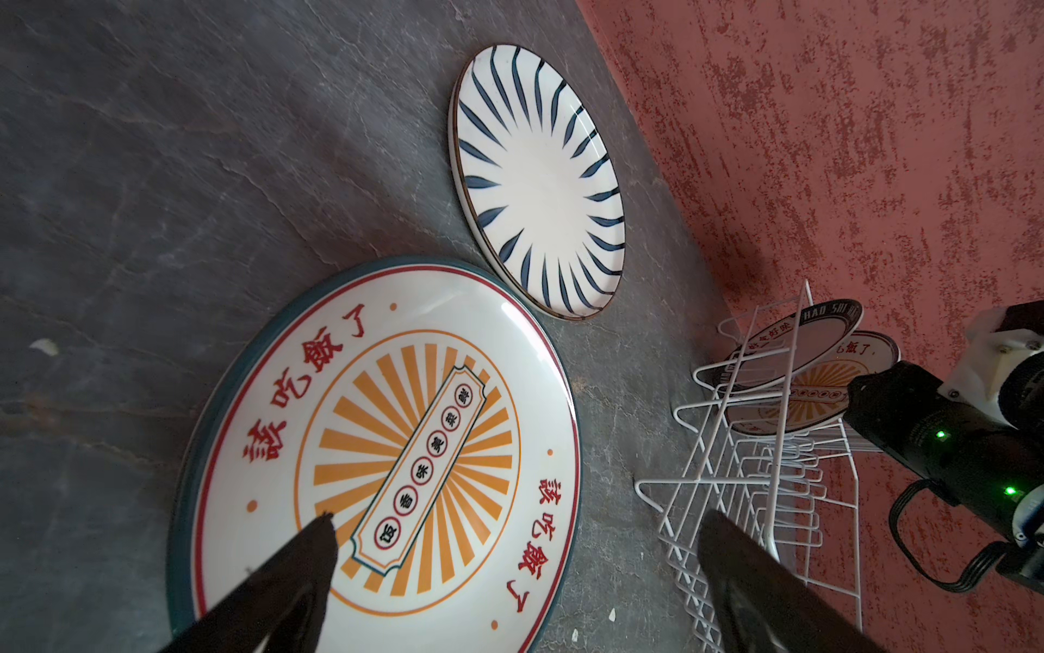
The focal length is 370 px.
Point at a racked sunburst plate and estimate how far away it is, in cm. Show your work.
Location: (389, 413)
Endpoints: (186, 454), (579, 454)
Span in the image = 579 - 186 = 393 px
Physical span ~ 19.3 cm
Depth = focal length * physical span / span in the image = 370 * 19.3 / 393 = 18.2 cm
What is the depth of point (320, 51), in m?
0.190
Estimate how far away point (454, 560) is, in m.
0.183
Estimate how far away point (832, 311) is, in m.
0.447
